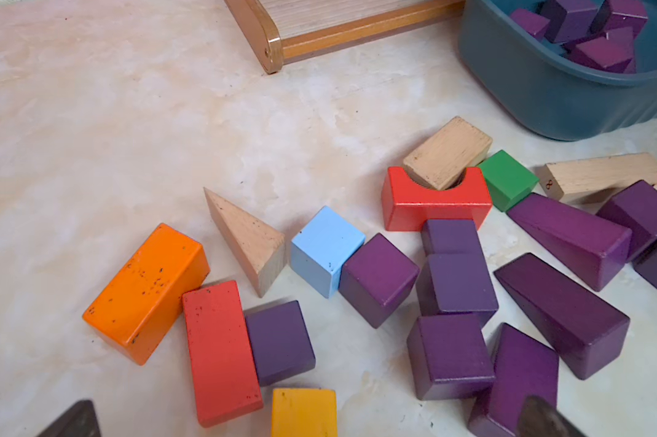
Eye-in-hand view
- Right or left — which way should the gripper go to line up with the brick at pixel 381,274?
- right
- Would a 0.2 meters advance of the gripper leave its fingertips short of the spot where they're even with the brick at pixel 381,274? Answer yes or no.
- no
